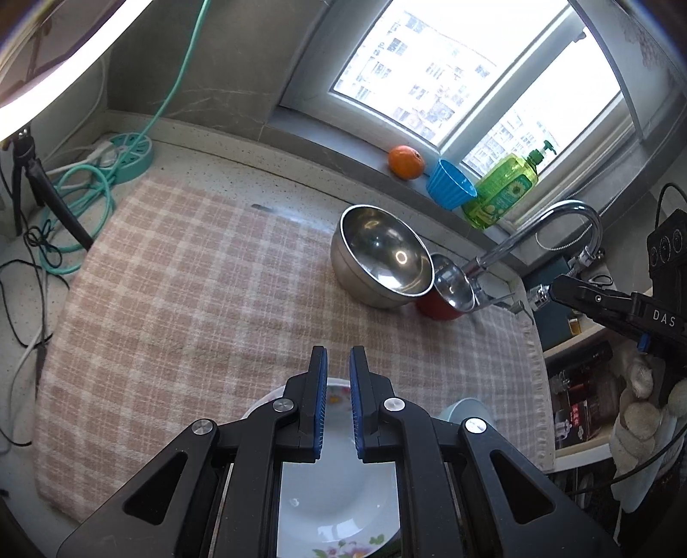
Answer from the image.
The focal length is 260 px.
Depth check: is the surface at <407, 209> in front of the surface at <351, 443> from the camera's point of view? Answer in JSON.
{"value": false}
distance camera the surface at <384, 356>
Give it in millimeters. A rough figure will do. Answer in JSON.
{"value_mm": 325}
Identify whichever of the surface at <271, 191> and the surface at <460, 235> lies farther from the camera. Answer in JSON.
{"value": "surface at <460, 235>"}
